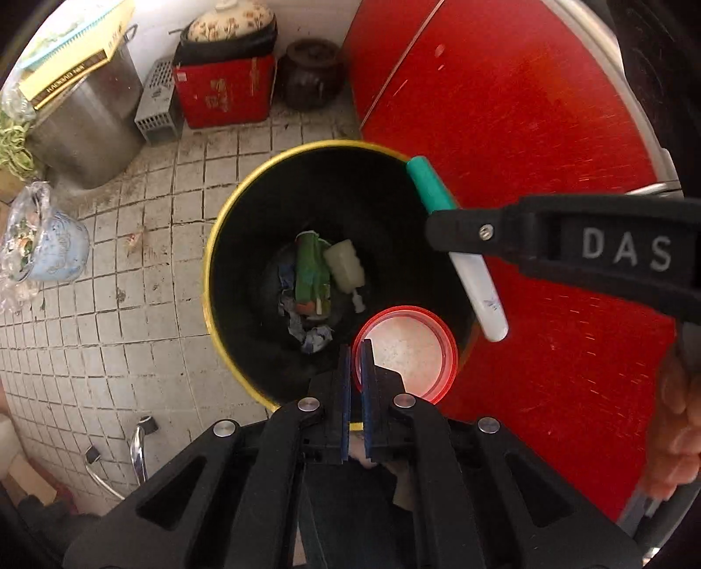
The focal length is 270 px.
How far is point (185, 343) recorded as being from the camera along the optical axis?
2.050 feet

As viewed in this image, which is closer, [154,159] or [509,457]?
[509,457]

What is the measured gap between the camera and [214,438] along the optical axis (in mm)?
64

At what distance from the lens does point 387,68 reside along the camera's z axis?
1.618ft

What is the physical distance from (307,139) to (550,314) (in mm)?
799

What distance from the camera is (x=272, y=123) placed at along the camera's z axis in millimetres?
722

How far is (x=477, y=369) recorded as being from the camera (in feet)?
1.296

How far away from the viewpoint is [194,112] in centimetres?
56.9

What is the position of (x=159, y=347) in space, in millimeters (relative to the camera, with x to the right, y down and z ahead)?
(-541, 170, 601)

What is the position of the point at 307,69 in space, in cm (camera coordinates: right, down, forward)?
(-12.9, -62.5, 58.2)

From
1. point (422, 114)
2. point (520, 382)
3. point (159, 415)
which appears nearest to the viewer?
point (520, 382)

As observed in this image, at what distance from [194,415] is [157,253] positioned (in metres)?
0.472

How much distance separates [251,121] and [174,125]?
0.816 feet

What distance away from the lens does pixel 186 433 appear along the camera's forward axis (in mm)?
590

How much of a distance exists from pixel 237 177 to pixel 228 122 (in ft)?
0.664

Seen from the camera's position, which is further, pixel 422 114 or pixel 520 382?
pixel 422 114

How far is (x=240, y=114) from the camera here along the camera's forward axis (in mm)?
651
